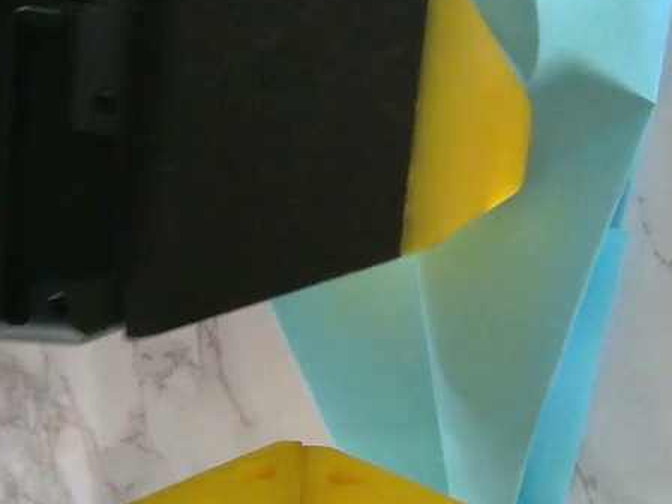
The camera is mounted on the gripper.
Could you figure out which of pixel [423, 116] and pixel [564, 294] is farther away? pixel [564, 294]
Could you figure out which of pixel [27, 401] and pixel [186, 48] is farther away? pixel [27, 401]
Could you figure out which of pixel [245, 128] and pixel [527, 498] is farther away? pixel [527, 498]
